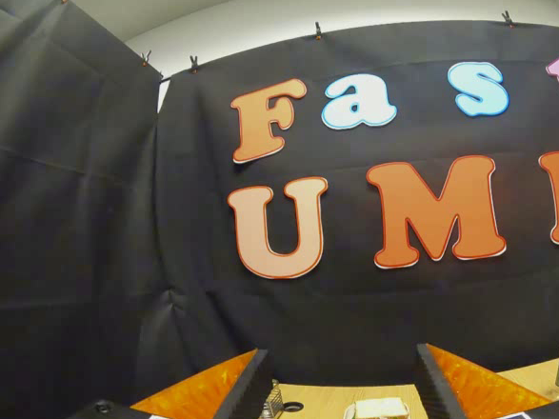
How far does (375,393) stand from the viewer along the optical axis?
573 millimetres

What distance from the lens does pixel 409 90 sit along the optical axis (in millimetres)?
839

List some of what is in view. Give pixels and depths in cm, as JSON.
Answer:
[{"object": "sandwich", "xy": [376, 416], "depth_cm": 41.2}]

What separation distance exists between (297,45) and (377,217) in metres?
0.915

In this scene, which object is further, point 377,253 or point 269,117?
point 269,117

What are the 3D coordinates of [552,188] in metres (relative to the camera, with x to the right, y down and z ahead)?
(0.740, -0.073, 0.575)

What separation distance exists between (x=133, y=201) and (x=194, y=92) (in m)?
0.617

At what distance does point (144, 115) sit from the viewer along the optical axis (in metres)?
1.242

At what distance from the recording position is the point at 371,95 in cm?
89.3

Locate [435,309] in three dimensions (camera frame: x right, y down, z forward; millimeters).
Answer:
(395, 297, 666)

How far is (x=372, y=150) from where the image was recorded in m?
0.850

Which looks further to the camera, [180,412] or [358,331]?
[358,331]

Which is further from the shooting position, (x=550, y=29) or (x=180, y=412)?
(x=550, y=29)

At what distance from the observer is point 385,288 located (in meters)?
0.746

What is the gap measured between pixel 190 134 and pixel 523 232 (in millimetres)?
1237

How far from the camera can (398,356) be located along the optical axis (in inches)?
27.05

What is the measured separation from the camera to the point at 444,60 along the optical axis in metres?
0.809

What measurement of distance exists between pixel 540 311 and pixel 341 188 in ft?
2.315
